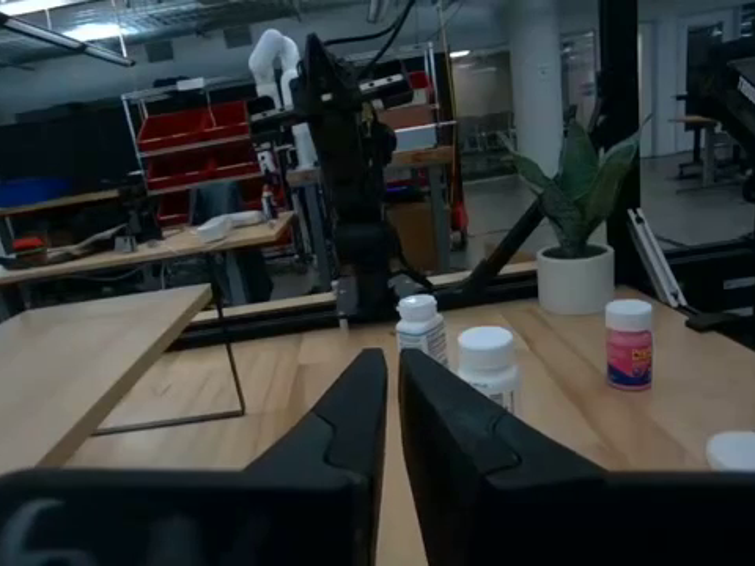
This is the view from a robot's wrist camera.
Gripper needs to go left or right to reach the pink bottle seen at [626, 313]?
right
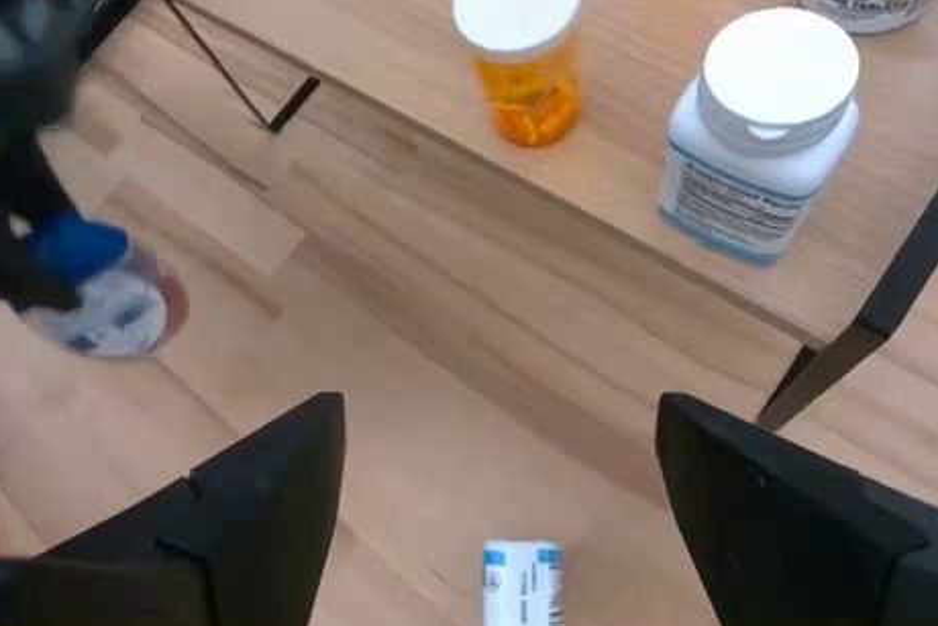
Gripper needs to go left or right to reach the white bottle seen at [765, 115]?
right
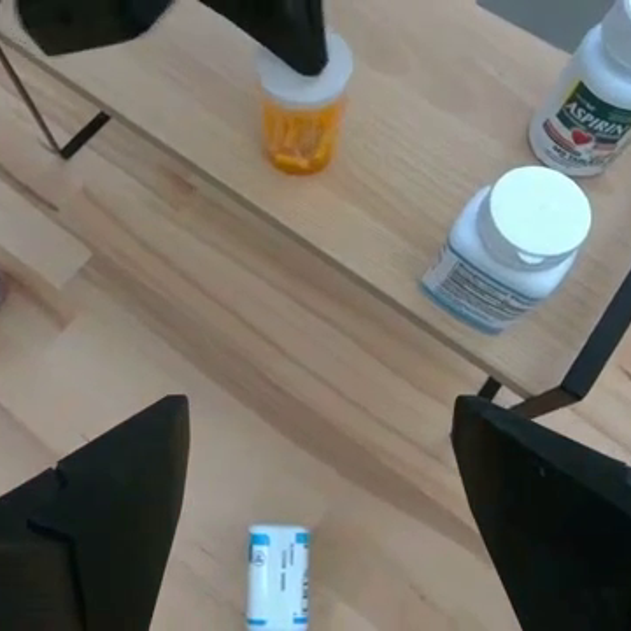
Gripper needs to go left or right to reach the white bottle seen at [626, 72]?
right
